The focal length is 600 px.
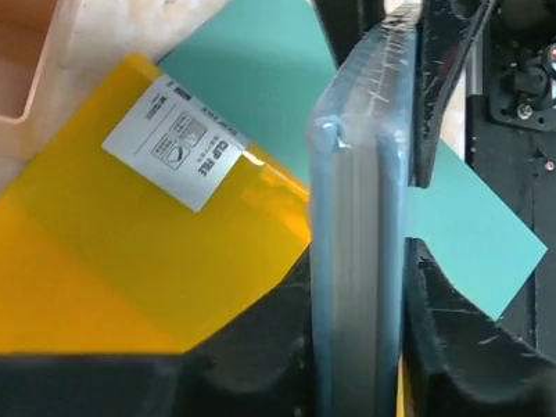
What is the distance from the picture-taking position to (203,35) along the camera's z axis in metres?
0.416

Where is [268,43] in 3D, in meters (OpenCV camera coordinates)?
(-0.006, -0.118, 0.427)

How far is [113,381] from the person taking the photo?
0.117 ft

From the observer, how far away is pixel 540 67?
50.4 cm

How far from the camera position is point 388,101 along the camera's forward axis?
0.082m

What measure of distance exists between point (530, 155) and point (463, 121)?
69mm

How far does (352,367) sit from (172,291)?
31.8 cm

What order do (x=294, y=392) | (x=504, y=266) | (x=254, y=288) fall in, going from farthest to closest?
(x=504, y=266) → (x=254, y=288) → (x=294, y=392)

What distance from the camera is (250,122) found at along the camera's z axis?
41.6 cm

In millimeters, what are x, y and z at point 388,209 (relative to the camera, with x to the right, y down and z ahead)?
(14, 0, 75)

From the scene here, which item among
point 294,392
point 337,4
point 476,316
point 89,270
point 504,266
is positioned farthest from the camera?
point 504,266

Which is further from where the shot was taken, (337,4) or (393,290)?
(337,4)

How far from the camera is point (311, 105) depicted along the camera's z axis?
0.431 meters

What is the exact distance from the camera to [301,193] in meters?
0.413

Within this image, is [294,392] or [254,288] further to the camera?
[254,288]

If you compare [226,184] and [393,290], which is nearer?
[393,290]

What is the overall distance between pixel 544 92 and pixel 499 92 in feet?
0.155

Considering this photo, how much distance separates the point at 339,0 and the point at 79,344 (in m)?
0.279

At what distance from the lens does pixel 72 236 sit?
0.378 m

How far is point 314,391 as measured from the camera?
78 millimetres

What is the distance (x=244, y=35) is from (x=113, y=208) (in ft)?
0.487

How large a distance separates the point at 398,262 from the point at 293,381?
0.072ft

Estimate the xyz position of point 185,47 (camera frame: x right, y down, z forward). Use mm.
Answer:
(-61, -109, 412)
